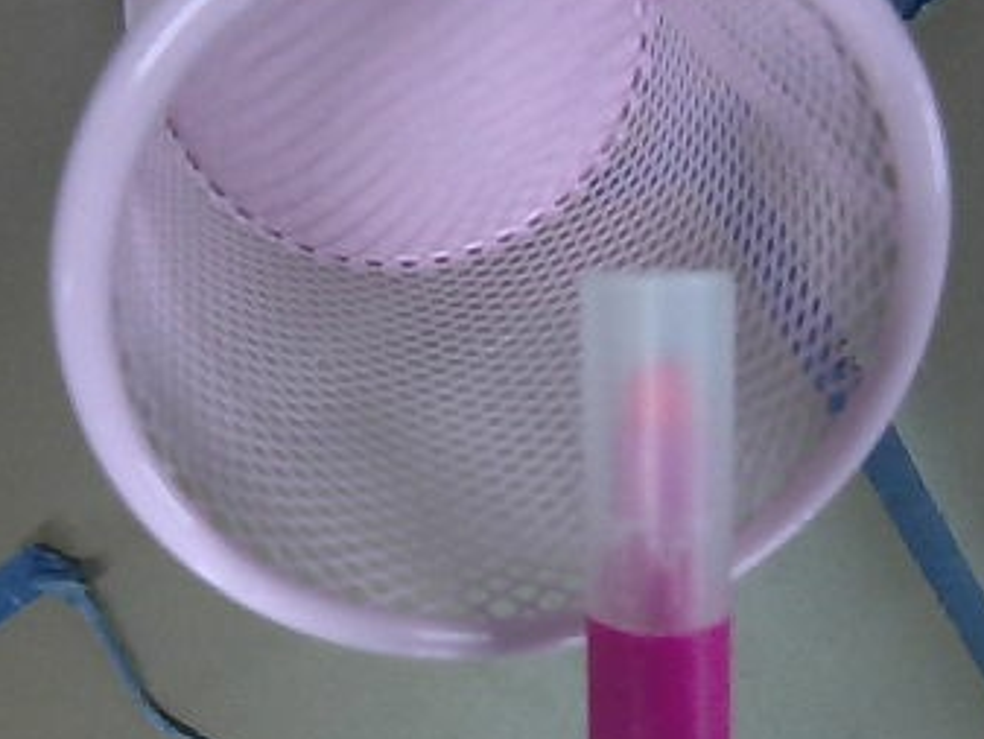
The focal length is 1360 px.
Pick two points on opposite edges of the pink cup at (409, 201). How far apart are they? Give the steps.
Real span ≈ 8.7 cm
Edges: (87, 111), (925, 346)
Apparent span = √((925 - 87)² + (346 - 111)²) = 870 px
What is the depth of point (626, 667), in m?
0.143
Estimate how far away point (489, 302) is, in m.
0.217
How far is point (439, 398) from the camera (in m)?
0.193
